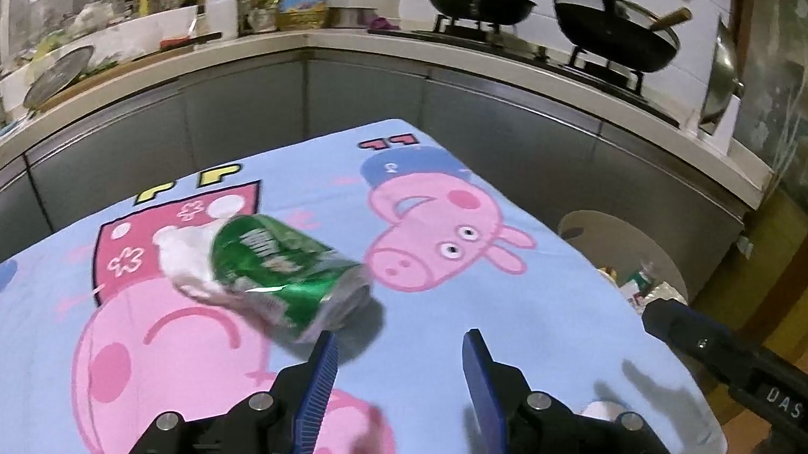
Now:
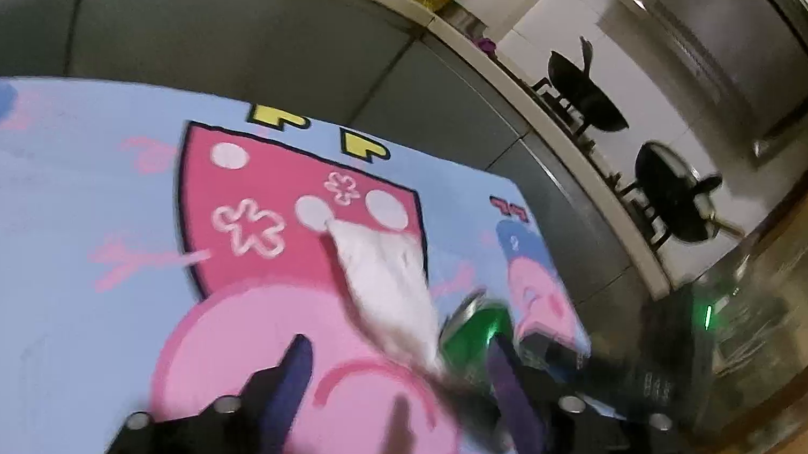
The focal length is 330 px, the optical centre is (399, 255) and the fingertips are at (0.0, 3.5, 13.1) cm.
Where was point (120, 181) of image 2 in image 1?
[69, 272]
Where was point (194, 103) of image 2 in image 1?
[105, 214]
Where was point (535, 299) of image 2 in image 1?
[418, 204]
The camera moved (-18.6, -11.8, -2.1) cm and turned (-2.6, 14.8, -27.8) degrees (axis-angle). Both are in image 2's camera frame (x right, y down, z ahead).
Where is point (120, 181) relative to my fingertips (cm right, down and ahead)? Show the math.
Same point in image 1: (69, 272)
Lens distortion: too large to triangulate
Estimated depth ≈ 13.2 cm
Right of the camera ≈ -15.7 cm
Down from the camera ≈ -4.2 cm
From the fingertips = (right, down, depth) − fingertips = (-15.7, -4.2, 13.2) − (0.0, 3.5, 13.1) = (-15.7, -7.7, 0.1) cm
If I closed now, would that point be between the fingertips? no
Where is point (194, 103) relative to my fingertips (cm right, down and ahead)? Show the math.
Same point in image 1: (105, 214)
Lens distortion: too large to triangulate
Estimated depth ≈ 19.6 cm
Right of the camera ≈ -15.7 cm
Down from the camera ≈ -11.6 cm
From the fingertips = (right, down, depth) − fingertips = (-15.7, -11.6, 19.6) − (0.0, 3.5, 13.1) = (-15.7, -15.1, 6.5) cm
If I closed now, would that point be between the fingertips? no
